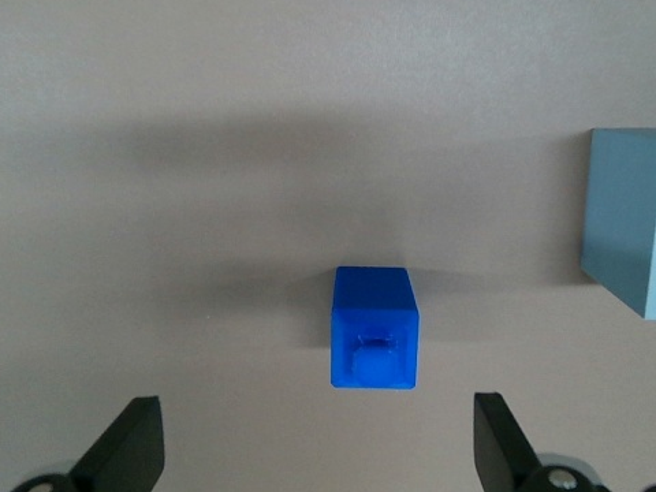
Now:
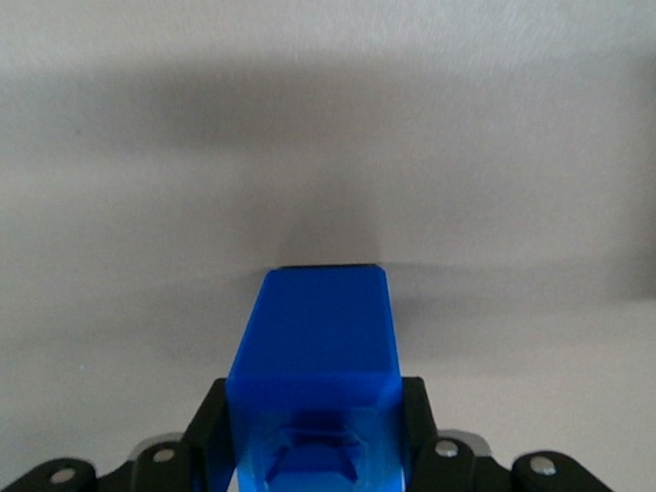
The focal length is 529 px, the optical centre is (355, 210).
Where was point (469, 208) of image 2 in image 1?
[451, 225]
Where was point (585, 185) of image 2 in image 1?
[520, 213]
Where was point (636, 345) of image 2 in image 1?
[554, 315]
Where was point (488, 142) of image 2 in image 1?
[462, 186]
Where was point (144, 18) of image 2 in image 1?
[269, 110]
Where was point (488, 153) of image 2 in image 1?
[462, 193]
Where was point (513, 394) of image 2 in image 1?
[477, 345]
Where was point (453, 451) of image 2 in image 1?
on the gripper
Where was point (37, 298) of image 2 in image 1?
[186, 271]
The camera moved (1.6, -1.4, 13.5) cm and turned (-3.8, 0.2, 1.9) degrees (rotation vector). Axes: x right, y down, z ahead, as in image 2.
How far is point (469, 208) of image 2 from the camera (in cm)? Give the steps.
Same point in image 1: (451, 225)
Lens distortion: small
Without the rotation = (451, 225) rotated by (3.8, -0.2, -1.9) degrees = (449, 187)
Disparity in y = 187 - 208 = -21 px
Pixels from centre = 187 - 210 = -23 px
Depth = (focal length * move down - pixels from centre * move ahead) / disparity = (529 * (-1.4) - (-23) * 13.5) / (-21) = (-740.6 - (-310.5)) / (-21) = -430.1 / (-21) = 20.5 cm
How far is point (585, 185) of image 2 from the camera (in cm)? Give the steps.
Same point in image 1: (520, 213)
Lens distortion: small
Without the rotation = (520, 213) rotated by (3.8, -0.2, -1.9) degrees = (518, 172)
Disparity in x = 518 - 585 = -67 px
Pixels from centre = 518 - 355 = 163 px
Depth = (focal length * move right - pixels from centre * move ahead) / disparity = (529 * 1.6 - 163 * 13.5) / (-67) = (846.4 - 2200.5) / (-67) = -1354.1 / (-67) = 20.2 cm
